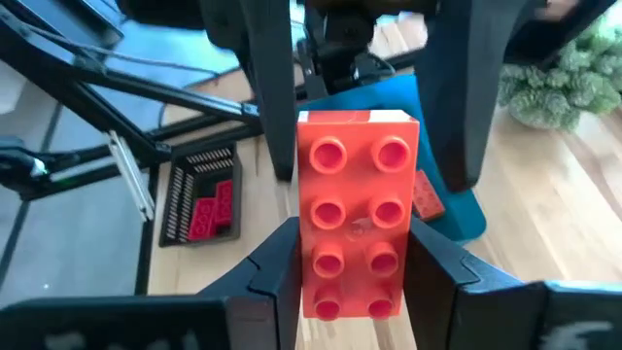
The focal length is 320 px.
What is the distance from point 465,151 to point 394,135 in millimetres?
22

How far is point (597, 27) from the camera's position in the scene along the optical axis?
338mm

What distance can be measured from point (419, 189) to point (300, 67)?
332 millimetres

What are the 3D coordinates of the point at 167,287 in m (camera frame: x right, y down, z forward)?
(-0.219, 0.162, 0.458)

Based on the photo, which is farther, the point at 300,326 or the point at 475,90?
the point at 300,326

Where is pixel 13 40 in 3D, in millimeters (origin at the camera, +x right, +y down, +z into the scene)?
(-335, -149, 344)

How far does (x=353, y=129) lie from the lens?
0.079 meters

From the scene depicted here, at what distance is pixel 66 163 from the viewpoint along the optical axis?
606 mm

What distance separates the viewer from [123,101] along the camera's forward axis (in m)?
0.611

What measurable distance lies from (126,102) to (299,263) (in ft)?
2.206

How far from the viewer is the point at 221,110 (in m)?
0.490

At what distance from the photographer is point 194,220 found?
472 mm

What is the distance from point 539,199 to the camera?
0.400 meters

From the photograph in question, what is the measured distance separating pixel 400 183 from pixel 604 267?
0.414 meters

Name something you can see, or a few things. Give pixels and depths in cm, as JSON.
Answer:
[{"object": "orange brick", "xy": [355, 226], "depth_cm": 8.8}]

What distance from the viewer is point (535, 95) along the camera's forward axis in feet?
1.210

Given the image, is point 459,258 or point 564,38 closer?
point 459,258

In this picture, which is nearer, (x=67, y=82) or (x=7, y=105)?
(x=67, y=82)
